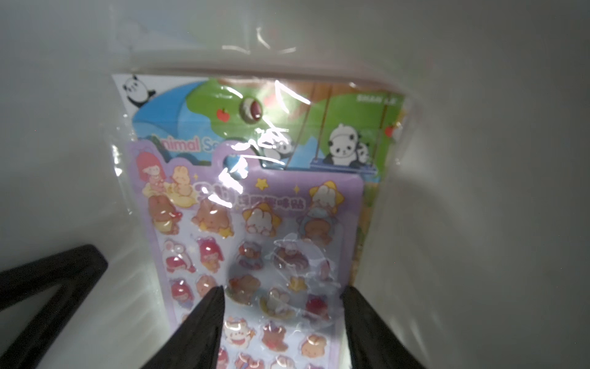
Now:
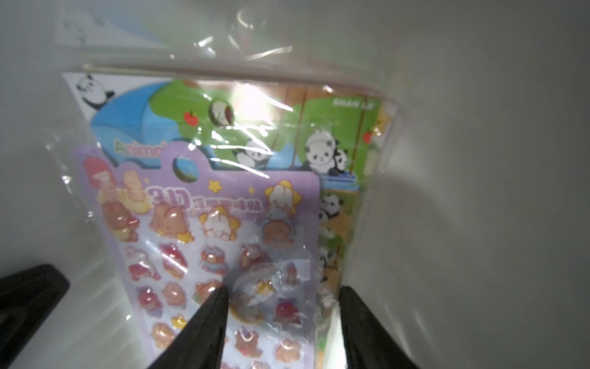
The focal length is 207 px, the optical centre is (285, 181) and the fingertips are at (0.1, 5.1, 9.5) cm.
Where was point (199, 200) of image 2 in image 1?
[244, 197]
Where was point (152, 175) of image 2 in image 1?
[202, 171]
